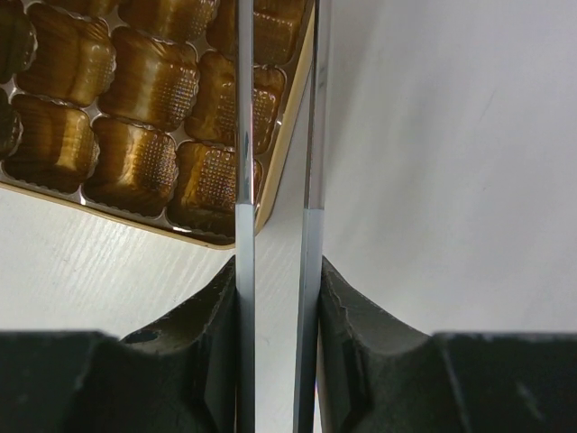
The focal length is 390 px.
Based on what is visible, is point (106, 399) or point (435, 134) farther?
point (435, 134)

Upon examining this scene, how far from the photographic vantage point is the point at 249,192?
104 millimetres

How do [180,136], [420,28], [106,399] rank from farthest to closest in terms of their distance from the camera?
[420,28], [180,136], [106,399]

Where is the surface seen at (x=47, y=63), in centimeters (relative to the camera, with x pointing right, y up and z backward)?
(-12.3, 7.8, -19.6)

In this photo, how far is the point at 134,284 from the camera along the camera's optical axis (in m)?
0.251

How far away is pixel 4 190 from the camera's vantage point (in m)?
0.248

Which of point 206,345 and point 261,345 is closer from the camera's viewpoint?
point 206,345

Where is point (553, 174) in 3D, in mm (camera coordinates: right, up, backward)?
(157, 25, -232)

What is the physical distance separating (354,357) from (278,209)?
0.186 meters

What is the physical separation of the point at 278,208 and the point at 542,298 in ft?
0.561

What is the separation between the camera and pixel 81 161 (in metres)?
0.234

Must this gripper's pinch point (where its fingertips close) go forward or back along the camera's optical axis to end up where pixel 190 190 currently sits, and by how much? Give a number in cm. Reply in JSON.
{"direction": "forward", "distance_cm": 7.8}

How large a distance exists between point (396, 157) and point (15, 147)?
0.685 feet

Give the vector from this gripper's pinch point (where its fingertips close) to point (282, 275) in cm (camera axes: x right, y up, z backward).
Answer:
(0.0, -2.0, -9.6)

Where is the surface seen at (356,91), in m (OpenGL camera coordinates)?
(0.040, 0.074, -0.232)

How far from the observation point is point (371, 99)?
23.2 centimetres

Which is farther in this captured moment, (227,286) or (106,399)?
(227,286)

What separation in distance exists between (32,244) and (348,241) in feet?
0.674

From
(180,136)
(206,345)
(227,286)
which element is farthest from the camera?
(180,136)

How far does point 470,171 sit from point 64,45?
0.236 metres

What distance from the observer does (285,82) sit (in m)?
0.183

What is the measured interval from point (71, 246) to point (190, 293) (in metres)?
0.084

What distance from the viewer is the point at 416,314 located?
0.800 feet

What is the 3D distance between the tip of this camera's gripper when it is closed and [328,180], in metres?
0.101

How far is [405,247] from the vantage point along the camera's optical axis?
0.240 meters

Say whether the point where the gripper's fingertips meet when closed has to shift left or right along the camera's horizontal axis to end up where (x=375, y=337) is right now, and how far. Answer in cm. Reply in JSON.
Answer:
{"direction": "right", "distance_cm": 2.0}

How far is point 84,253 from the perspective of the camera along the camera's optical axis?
25.0 centimetres
